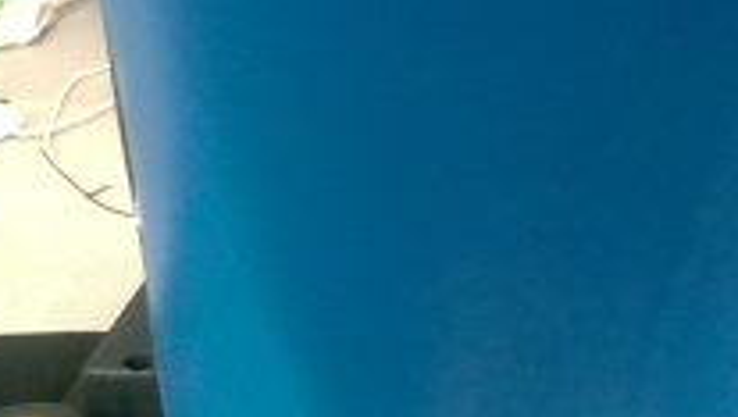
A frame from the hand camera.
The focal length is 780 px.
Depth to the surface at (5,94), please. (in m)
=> 2.16 metres
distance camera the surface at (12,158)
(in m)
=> 1.88 metres
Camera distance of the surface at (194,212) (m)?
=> 0.05 metres
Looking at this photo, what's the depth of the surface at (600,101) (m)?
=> 0.04 metres
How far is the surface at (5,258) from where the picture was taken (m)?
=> 1.57 metres
